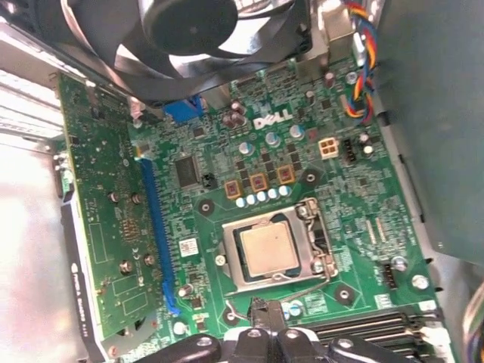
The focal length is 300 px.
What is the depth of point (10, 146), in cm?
22.3
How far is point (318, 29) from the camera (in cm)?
17.3
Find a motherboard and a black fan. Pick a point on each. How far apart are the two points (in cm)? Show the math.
Motherboard: pixel (269, 198), depth ≈ 20.0 cm
Black fan: pixel (160, 32), depth ≈ 11.4 cm
Offset across the image ≈ 8.4 cm
Depth offset = 20.0 − 11.4 = 8.6 cm
Distance = √(offset across the image² + depth offset²) = √(8.4² + 8.6²) = 12.0 cm
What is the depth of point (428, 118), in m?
0.14
